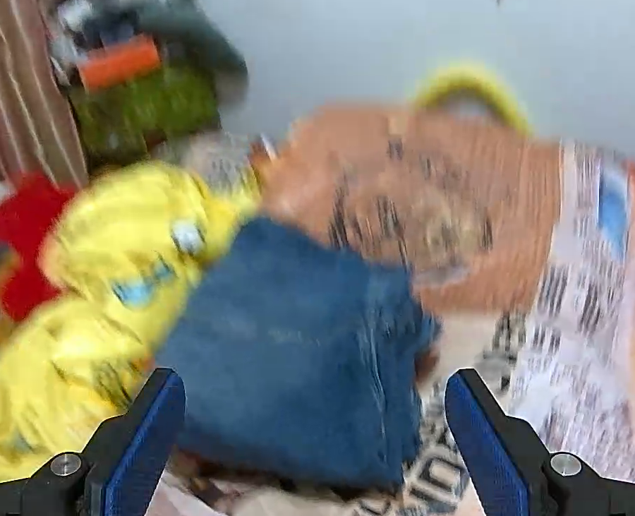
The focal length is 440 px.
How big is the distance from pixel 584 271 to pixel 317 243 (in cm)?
31.2

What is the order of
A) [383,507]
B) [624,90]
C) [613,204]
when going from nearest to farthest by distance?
[383,507] → [613,204] → [624,90]

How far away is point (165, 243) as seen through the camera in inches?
20.16

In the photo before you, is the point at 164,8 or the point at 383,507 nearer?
the point at 383,507

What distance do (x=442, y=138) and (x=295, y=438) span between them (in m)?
0.513

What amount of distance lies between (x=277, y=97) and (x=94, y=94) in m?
0.694

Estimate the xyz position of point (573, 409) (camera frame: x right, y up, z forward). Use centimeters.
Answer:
(22.0, -12.8, 31.1)

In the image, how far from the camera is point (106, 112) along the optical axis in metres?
1.385

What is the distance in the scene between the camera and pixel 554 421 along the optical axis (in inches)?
12.06

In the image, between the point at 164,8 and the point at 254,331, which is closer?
the point at 254,331

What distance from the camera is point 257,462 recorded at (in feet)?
0.982

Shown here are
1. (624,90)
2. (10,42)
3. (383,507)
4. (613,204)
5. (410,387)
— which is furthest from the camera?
(10,42)

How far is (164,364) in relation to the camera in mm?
355

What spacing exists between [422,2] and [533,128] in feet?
1.727

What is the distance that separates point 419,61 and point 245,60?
67.9 cm

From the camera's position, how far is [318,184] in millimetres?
576

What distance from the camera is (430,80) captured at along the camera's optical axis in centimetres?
128.2

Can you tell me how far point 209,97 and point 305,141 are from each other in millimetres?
1194

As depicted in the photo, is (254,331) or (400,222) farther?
(400,222)

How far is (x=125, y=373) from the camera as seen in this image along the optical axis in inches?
16.71

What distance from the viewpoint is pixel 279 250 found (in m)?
0.449

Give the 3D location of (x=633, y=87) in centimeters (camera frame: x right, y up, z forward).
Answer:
(94.3, 51.4, 97.4)

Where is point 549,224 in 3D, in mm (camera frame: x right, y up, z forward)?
(305, 45, 517)
